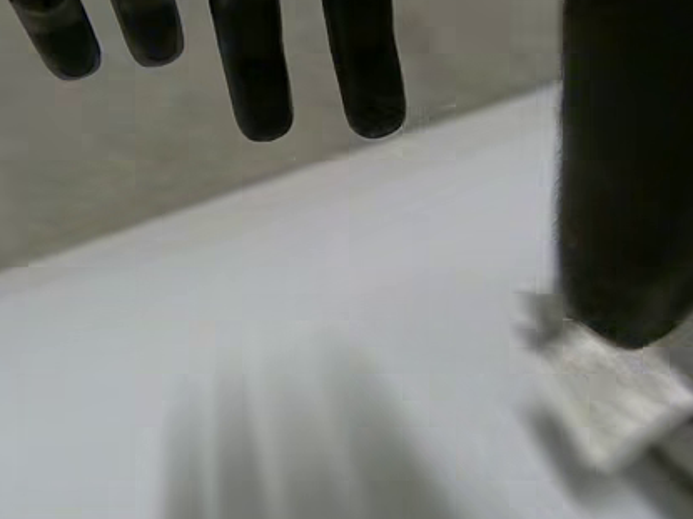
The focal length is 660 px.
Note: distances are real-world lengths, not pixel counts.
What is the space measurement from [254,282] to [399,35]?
36.1 centimetres

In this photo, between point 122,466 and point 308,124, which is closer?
point 122,466

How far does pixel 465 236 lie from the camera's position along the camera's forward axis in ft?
1.42

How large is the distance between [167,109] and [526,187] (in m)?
0.37

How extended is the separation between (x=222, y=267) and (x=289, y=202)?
13.3 cm

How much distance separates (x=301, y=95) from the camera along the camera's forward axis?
0.68m

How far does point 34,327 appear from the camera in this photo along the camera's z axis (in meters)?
0.48

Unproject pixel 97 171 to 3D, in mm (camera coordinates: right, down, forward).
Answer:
(-253, -90, 665)

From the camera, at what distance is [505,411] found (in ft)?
0.90

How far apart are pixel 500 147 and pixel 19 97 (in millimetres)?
460

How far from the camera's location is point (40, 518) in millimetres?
283

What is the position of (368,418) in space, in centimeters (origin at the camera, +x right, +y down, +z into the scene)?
(0.9, 6.9, 28.8)

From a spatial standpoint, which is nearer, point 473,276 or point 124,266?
point 473,276

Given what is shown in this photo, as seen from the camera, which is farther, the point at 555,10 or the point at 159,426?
the point at 555,10

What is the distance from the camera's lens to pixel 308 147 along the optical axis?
700mm

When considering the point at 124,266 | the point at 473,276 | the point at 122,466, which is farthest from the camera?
the point at 124,266

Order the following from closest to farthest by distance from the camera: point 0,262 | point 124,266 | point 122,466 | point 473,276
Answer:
point 122,466 < point 473,276 < point 124,266 < point 0,262

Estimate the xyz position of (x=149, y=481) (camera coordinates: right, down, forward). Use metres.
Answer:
(-0.086, 0.097, 0.287)

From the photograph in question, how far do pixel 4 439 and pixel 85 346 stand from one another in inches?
3.39

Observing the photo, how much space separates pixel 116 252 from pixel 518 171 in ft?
1.22

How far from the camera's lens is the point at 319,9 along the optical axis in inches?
25.69

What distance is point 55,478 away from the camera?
308 mm

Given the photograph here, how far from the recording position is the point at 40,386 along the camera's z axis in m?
0.39
